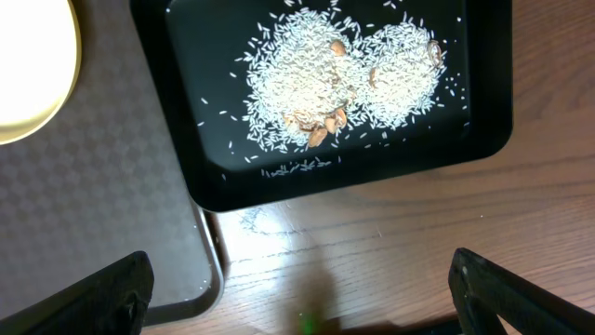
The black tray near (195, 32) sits 0.23 metres from the gripper's fingertips.
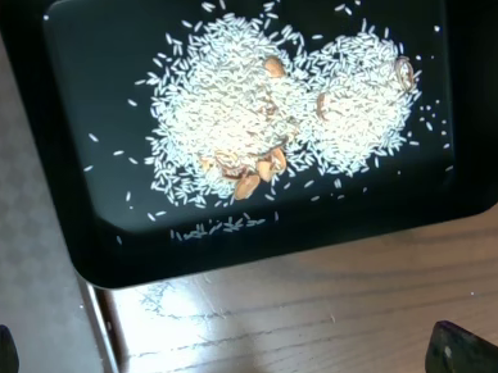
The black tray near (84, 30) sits 0.23 metres from the gripper's fingertips.
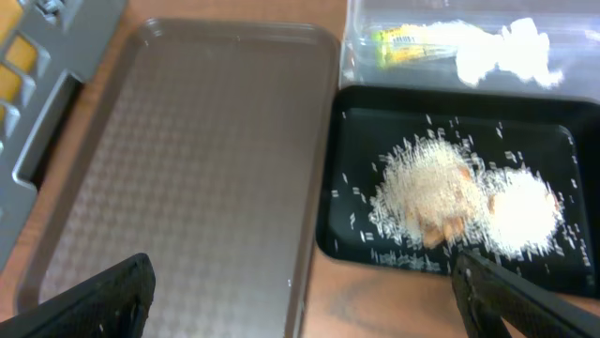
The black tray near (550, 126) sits 0.37 metres from the gripper's fingertips.
